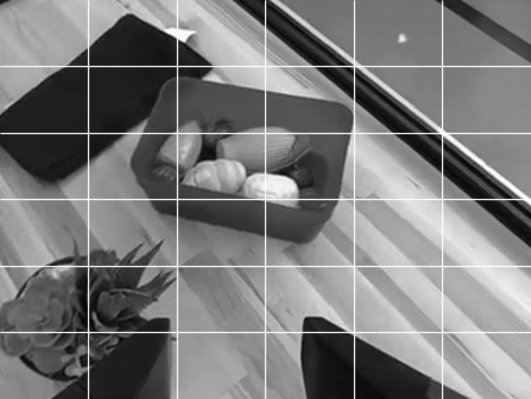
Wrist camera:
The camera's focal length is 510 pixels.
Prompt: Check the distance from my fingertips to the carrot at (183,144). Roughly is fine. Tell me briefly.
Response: 41 cm in a straight line.

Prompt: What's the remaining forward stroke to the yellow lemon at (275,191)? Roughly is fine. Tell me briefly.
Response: About 35 cm along the axis.

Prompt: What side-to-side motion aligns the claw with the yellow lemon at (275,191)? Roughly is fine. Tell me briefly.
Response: Approximately 6 cm right.

